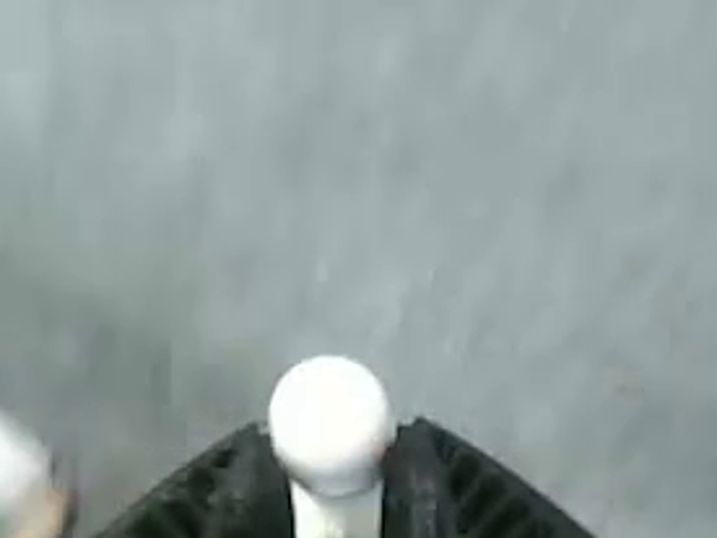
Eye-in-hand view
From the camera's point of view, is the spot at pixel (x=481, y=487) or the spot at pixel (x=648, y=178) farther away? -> The spot at pixel (x=648, y=178).
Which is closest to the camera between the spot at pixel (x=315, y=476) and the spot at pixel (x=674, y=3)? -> The spot at pixel (x=315, y=476).
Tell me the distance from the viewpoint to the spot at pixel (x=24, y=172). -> 26.8 centimetres.
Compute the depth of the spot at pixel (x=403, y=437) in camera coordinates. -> 13.4 centimetres.
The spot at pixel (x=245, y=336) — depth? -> 26.6 centimetres.
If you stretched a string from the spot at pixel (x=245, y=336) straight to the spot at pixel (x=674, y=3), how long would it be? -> 13.2 centimetres.
